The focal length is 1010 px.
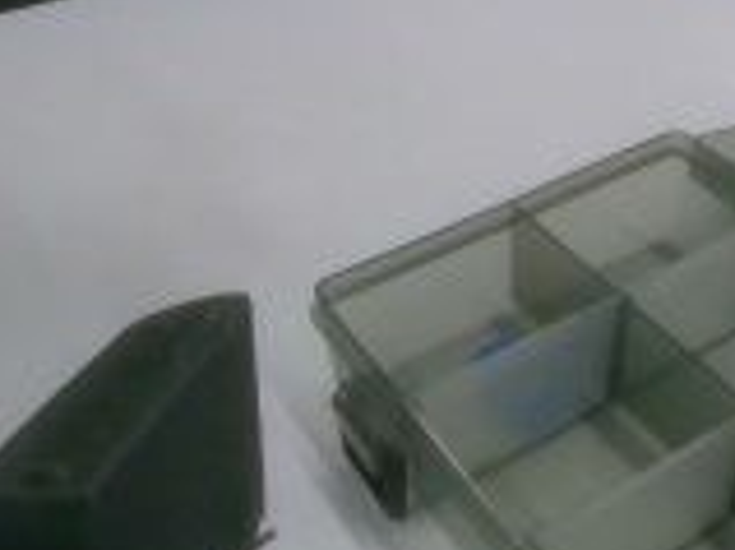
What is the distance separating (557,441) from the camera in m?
0.272

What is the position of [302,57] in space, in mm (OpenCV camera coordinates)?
(-26, -94, 446)

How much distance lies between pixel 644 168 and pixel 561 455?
0.317 feet

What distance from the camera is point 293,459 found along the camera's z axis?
0.277 metres

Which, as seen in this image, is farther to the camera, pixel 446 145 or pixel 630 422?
pixel 446 145

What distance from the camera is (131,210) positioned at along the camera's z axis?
370 millimetres

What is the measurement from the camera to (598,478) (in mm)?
261

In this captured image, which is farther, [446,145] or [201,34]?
[201,34]

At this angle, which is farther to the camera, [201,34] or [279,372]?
[201,34]

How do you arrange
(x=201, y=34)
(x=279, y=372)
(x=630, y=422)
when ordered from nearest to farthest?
(x=630, y=422) < (x=279, y=372) < (x=201, y=34)

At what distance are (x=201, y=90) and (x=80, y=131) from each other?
50 mm

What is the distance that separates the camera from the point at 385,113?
16.04 inches

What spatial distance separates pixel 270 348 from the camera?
311mm

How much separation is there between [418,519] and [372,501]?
0.045 ft

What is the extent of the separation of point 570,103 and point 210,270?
161 mm

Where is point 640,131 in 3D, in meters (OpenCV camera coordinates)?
(0.108, -0.056, 0.384)

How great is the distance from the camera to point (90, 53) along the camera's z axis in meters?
0.459

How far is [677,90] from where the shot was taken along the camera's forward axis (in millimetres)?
403

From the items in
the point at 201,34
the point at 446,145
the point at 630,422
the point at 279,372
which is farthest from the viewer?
the point at 201,34

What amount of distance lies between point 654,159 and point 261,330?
133mm

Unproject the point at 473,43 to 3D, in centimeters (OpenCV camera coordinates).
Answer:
(4.8, -10.2, 44.3)

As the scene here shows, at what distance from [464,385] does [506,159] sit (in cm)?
15.7

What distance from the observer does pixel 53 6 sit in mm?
494
